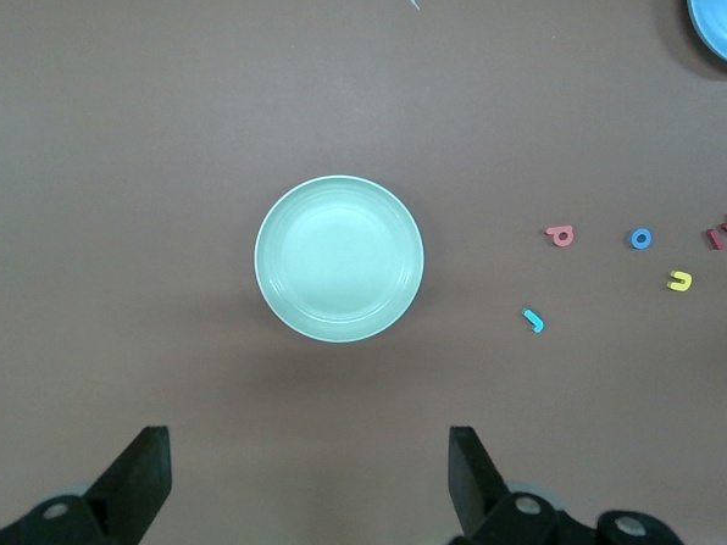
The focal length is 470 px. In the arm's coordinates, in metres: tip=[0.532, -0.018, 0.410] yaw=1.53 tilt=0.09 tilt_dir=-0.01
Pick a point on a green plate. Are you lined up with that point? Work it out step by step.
Green plate: pixel (338, 245)
Where the gripper would land: (330, 248)
Offset right in the image ≈ 0.010 m
Offset up in the image ≈ 0.003 m
Image right, in the arm's axes = (cos(yaw), sin(yaw)) = (cos(1.53), sin(1.53)) = (0.041, 0.999)
Image up, in the arm's axes = (-sin(yaw), cos(yaw)) = (-0.999, 0.041)
Move = offset right * image right + offset up * image up = 0.010 * (0.041, 0.999) + 0.003 * (-0.999, 0.041) = (-0.003, 0.010) m
Target = tip + move = (0.532, -0.018) + (-0.003, 0.010) = (0.529, -0.008) m
Length of the move = sqrt((-0.003)^2 + 0.010^2) = 0.010 m
Lined up (within 0.02 m)? 0.010 < 0.02, so yes
